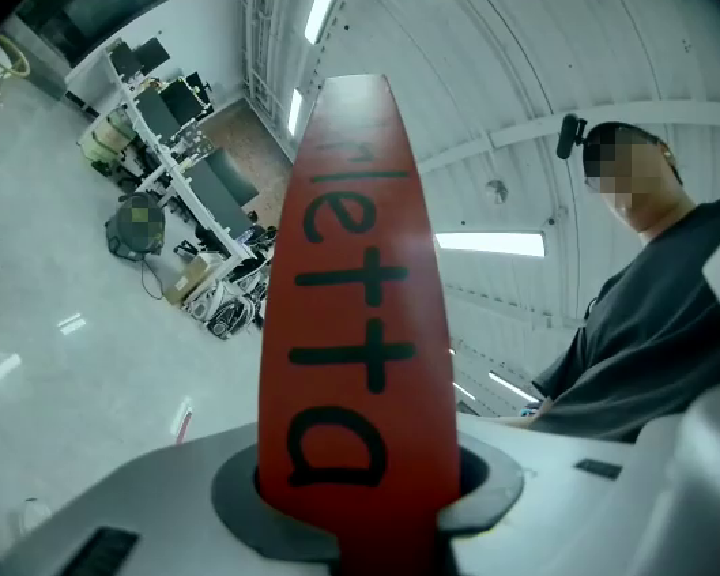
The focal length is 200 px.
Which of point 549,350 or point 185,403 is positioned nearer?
point 185,403

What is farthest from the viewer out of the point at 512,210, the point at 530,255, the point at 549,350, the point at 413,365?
the point at 549,350

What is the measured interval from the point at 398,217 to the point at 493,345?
4.29m

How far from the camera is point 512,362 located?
10.281ft

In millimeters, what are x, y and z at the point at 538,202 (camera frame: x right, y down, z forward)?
(1571, -807, 1428)

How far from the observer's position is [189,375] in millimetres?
1246

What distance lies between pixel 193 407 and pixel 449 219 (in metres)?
3.27

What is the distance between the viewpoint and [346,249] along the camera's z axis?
2.76 inches

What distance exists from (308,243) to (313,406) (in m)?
0.05

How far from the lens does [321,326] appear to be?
0.200 feet

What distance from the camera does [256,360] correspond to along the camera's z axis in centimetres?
224.3

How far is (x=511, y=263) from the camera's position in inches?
83.46

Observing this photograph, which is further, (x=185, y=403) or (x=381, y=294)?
(x=185, y=403)

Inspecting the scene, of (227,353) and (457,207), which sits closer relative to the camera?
(227,353)

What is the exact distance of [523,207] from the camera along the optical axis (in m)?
1.59

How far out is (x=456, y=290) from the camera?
3.49 metres

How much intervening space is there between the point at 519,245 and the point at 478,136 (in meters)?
1.05

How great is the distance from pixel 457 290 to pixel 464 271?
58.0 cm

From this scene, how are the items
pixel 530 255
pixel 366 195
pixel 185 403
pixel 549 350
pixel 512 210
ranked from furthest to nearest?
pixel 549 350
pixel 512 210
pixel 530 255
pixel 185 403
pixel 366 195

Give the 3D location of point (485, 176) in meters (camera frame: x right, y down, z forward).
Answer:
(1.217, -1.131, 1.731)

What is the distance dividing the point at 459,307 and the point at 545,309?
166.2 centimetres

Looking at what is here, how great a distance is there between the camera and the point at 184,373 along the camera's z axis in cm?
120.3

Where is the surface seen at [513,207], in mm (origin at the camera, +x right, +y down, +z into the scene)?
(1486, -820, 1676)
